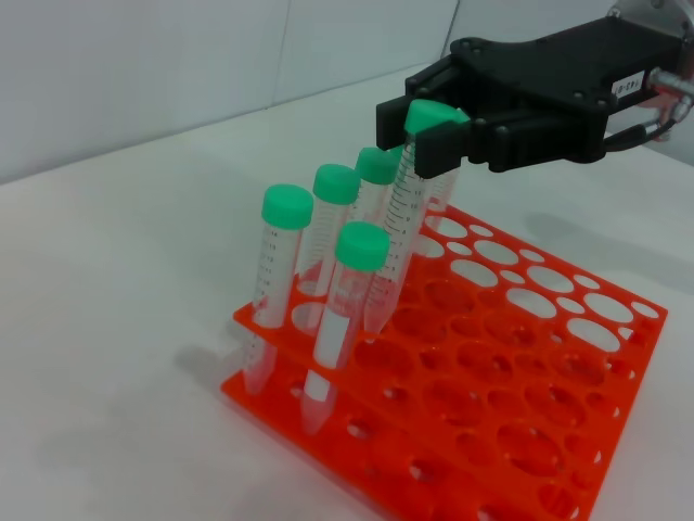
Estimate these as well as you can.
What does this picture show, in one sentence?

A black gripper is holding a green-capped plastic tube over a red rack that has other capped tubes in it.

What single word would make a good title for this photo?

Tubes

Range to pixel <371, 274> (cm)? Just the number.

25.5

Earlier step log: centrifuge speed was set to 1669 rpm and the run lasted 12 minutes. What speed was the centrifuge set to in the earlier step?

1669 rpm

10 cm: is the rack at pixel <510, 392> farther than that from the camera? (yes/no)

Yes.

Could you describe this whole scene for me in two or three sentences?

A black robotic gripper holds a clear, graduated tube with a green cap above a bright red rack full of round holes. Several similar green-capped tubes stand together toward one end of the rack. Everything sits on a plain white surface with a pale wall behind it.

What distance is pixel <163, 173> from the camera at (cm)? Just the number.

47.6

